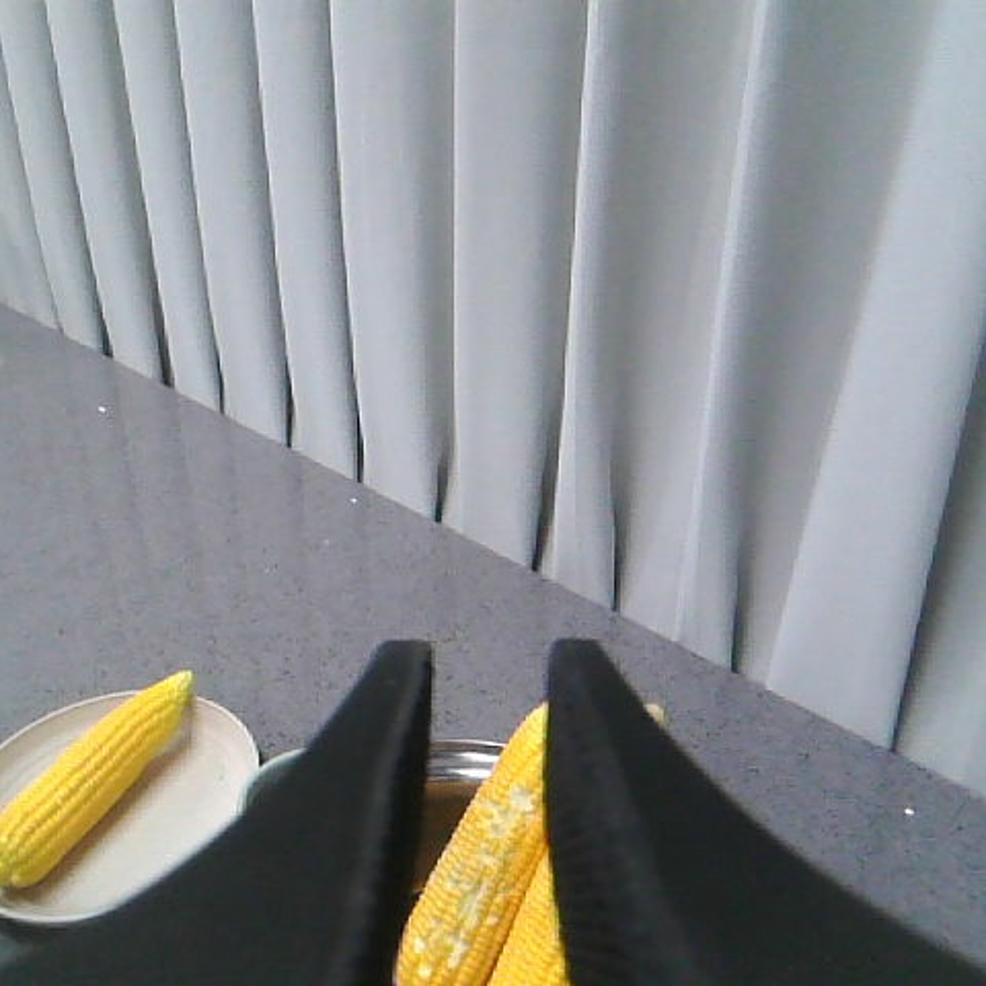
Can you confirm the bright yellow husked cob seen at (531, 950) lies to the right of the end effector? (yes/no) Yes.
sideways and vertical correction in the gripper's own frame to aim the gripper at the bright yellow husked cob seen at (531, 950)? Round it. You'd move 1 in right and 12 in down.
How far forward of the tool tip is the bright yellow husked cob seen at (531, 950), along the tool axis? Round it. Something like 10 in.
